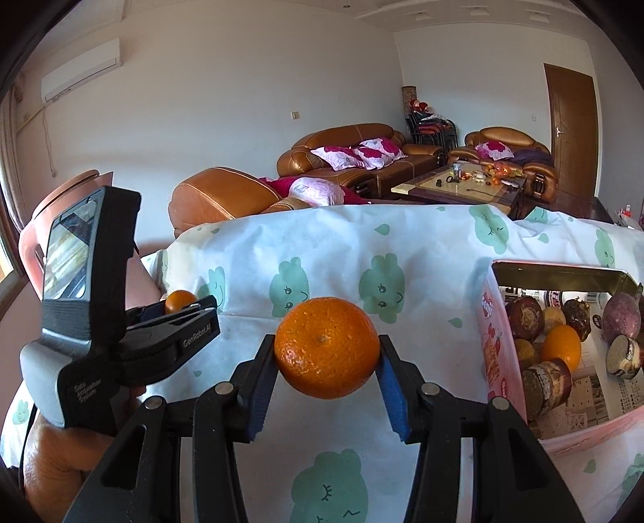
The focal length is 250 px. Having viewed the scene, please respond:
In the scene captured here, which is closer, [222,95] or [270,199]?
[270,199]

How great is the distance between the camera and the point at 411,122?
130.04 inches

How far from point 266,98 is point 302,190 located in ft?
5.640

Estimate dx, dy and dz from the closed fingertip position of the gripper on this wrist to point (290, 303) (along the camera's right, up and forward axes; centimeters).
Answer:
(-3.5, 1.1, 11.5)

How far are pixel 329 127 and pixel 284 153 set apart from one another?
78.1 cm

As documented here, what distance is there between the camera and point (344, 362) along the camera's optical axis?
9.4 cm

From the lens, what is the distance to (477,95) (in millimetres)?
2558

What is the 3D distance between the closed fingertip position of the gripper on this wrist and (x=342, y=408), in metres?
0.054

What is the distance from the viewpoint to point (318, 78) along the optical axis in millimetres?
2318

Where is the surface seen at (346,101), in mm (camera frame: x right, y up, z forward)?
(289, 2359, 2712)

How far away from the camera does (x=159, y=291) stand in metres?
0.310

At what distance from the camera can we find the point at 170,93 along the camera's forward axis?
4.631 feet

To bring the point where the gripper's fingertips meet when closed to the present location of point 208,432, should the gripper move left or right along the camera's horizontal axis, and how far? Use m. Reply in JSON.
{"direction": "left", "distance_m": 0.032}

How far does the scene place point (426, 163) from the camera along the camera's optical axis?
262.1 cm

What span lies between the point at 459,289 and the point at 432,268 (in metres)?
0.033

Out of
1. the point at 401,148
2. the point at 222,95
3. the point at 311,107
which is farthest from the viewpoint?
the point at 401,148

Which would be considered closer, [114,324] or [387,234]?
[114,324]

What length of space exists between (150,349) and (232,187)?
1139mm

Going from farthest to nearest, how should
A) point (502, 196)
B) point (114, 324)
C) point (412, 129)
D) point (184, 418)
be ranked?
1. point (412, 129)
2. point (502, 196)
3. point (114, 324)
4. point (184, 418)

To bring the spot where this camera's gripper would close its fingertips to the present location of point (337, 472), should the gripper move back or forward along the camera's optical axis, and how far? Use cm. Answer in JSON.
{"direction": "back", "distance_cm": 1.9}

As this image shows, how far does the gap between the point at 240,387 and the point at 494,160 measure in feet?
11.523

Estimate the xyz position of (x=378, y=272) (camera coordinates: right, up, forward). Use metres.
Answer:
(0.048, 0.004, 0.222)

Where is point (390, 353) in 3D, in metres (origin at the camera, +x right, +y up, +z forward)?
(0.027, -0.031, 0.095)

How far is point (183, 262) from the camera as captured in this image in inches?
11.18

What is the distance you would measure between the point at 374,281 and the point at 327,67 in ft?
11.191

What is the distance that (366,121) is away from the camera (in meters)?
3.032

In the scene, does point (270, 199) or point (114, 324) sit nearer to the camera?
point (114, 324)
